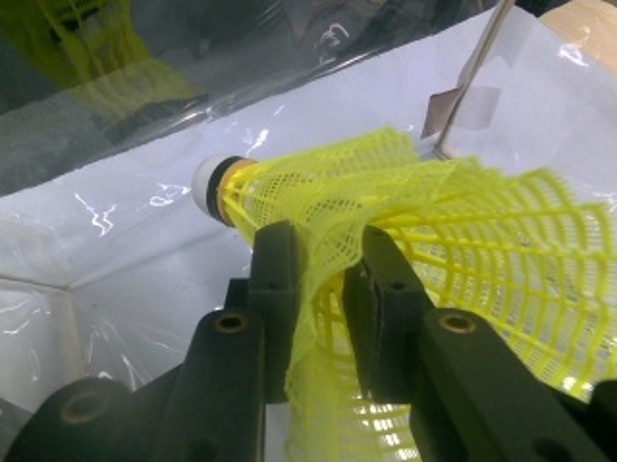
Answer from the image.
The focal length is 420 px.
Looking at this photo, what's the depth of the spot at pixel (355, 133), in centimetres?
28 cm
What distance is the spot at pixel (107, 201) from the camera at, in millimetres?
254 mm
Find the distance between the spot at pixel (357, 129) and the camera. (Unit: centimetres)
28 cm
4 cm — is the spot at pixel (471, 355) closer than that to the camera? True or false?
False
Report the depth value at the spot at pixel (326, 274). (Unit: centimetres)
9 cm
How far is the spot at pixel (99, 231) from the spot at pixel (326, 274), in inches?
8 in
